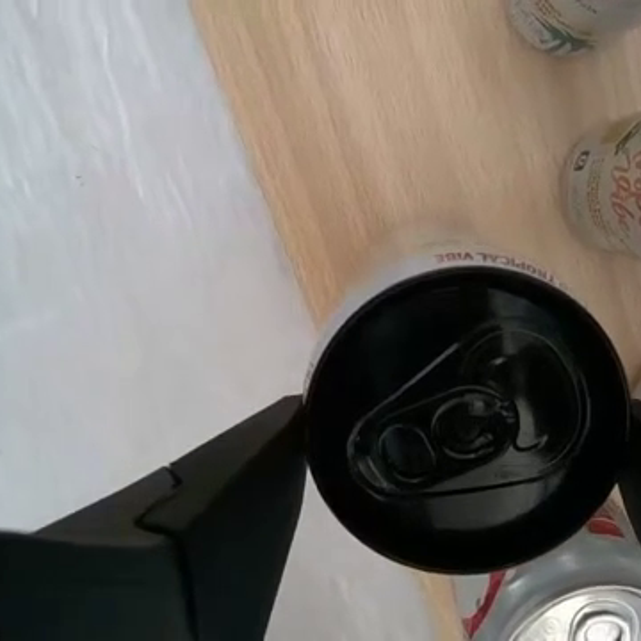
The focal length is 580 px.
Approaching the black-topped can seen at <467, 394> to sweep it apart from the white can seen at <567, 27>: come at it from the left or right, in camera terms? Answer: right
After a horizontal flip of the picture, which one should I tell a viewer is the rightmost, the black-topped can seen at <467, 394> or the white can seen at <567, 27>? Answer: the black-topped can
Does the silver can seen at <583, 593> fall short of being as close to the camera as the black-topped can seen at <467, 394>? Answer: yes
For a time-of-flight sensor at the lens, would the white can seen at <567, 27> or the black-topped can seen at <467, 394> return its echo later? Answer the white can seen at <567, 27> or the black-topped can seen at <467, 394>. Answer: the white can
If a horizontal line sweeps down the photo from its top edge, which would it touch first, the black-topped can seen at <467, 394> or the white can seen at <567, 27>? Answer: the white can
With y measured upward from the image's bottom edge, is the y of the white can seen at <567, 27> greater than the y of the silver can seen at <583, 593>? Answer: yes
